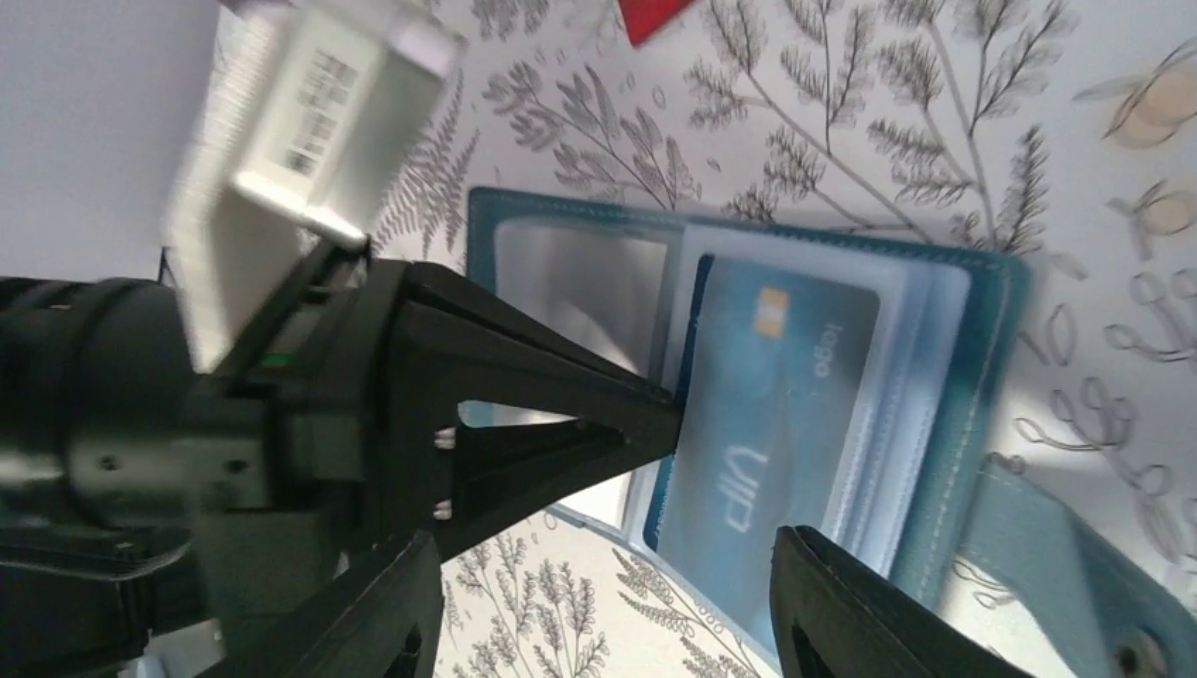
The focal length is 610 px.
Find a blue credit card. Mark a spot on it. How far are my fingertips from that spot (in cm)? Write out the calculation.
Where the fingertips would meet: at (613, 560), depth: about 9.5 cm
Blue credit card: at (784, 324), depth: about 14.6 cm
Ahead = object depth - fingertip depth = 14.6 - 9.5 = 5.1 cm
Right of the fingertips: about 4.2 cm
Down from the fingertips: about -3.9 cm
Distance = sqrt(ahead^2 + right^2 + down^2) = sqrt(5.1^2 + 4.2^2 + (-3.9)^2) = 7.7 cm
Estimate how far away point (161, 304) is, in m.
0.132
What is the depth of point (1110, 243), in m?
0.111
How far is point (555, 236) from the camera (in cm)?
20.7
